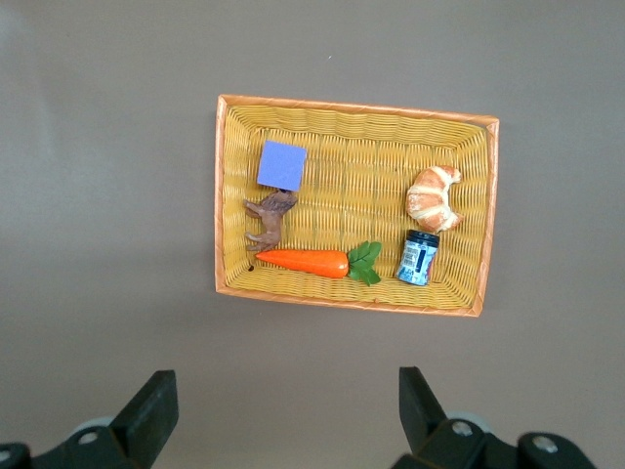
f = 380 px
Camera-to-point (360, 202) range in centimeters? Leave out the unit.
59.5
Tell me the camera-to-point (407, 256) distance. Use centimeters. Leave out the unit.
56.6
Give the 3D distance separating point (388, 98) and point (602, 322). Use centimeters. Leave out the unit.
50.4
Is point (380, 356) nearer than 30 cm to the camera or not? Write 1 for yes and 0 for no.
0
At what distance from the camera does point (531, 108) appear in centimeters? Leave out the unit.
57.9
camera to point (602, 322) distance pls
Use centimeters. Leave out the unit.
61.2
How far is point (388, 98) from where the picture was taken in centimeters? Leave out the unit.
58.1
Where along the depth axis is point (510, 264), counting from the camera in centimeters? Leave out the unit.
60.6
